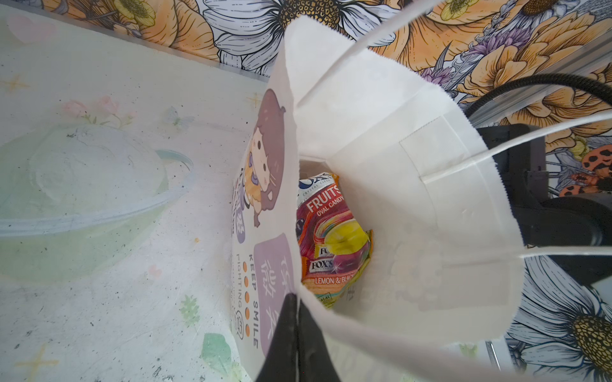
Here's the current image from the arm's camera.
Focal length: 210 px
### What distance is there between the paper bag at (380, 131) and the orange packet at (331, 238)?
about 11.5 centimetres

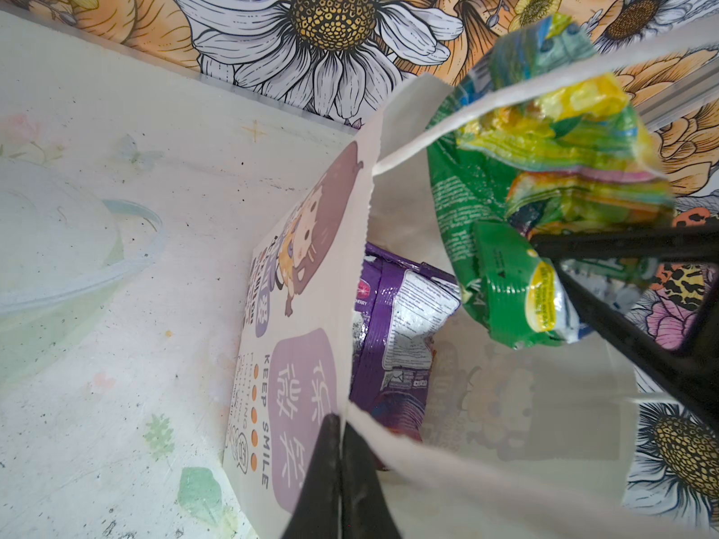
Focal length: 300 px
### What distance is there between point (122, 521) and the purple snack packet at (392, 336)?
about 26.3 centimetres

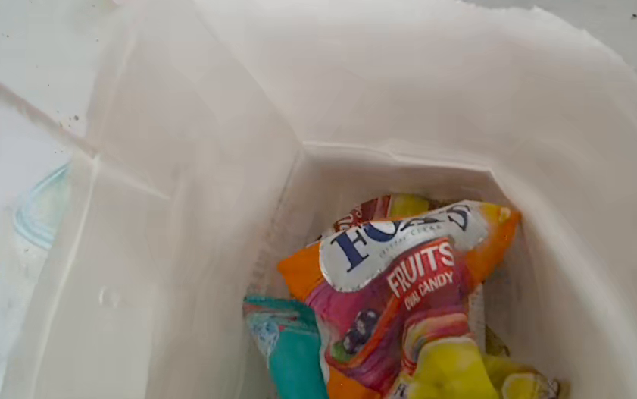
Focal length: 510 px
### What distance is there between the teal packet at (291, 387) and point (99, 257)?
about 12.6 centimetres

